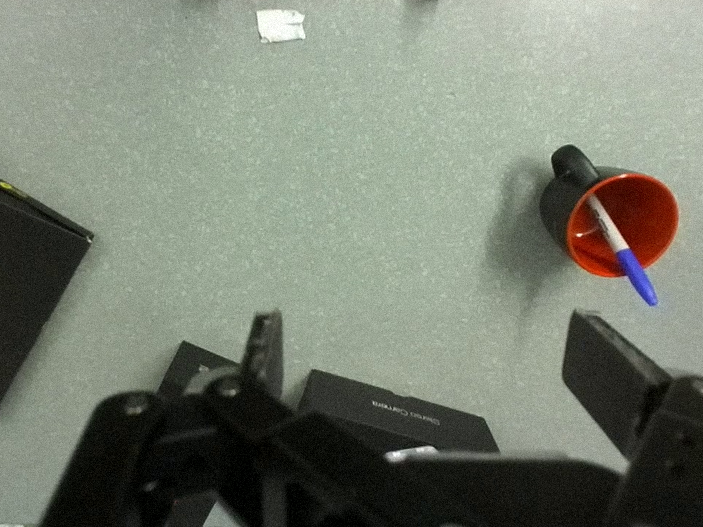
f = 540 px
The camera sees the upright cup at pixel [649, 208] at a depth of 50.0 centimeters.
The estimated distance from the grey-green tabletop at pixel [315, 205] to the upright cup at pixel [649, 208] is 30.3 centimeters.
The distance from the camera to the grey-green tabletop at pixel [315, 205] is 53.0 centimeters.
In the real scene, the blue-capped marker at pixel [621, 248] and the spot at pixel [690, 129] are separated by 13.8 centimeters, point to point.
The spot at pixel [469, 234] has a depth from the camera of 54.8 centimeters.
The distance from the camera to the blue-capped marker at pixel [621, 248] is 48.5 centimeters.
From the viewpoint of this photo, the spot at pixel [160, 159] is 50.6 centimeters away.
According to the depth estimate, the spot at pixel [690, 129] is 51.7 centimeters from the camera.
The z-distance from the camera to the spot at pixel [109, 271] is 54.3 centimeters.
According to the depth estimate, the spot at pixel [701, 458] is 9.0 centimeters from the camera.
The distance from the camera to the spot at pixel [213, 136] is 50.0 centimeters.
